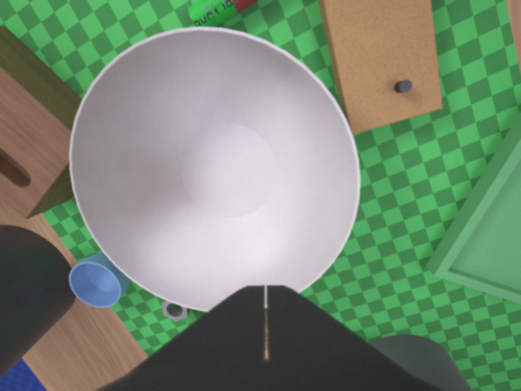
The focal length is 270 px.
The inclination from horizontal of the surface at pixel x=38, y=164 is 0 degrees.
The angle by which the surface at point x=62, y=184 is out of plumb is 0 degrees.
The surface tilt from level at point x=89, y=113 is 83 degrees.
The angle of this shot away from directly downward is 19 degrees.
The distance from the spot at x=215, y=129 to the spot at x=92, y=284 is 6 inches.
